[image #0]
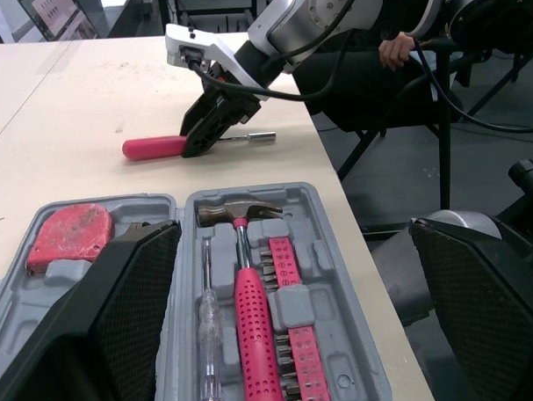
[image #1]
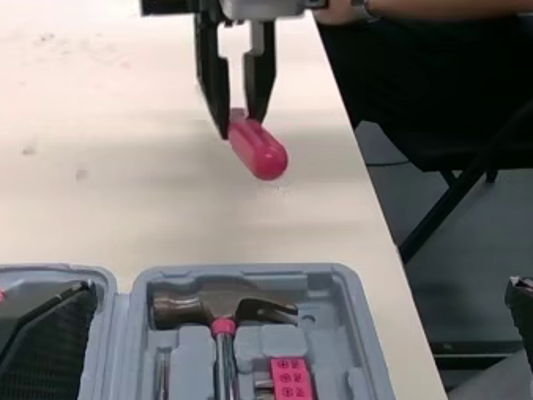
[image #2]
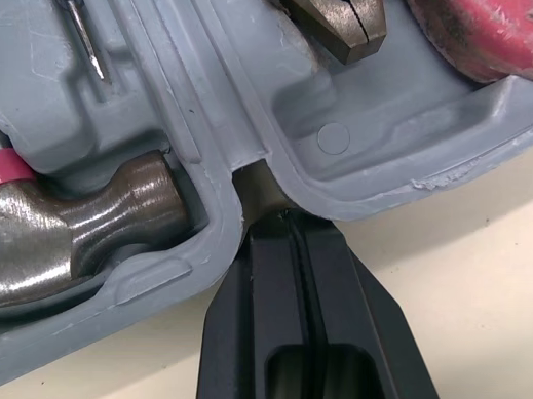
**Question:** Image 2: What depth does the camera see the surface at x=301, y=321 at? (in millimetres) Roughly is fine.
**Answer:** Looks like 63 mm.

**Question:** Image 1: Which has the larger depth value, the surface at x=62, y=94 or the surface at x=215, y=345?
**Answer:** The surface at x=62, y=94 is more distant.

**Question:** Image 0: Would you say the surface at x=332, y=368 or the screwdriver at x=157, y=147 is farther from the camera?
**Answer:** My answer is the screwdriver at x=157, y=147.

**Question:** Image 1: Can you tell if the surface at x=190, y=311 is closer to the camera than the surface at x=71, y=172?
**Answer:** yes

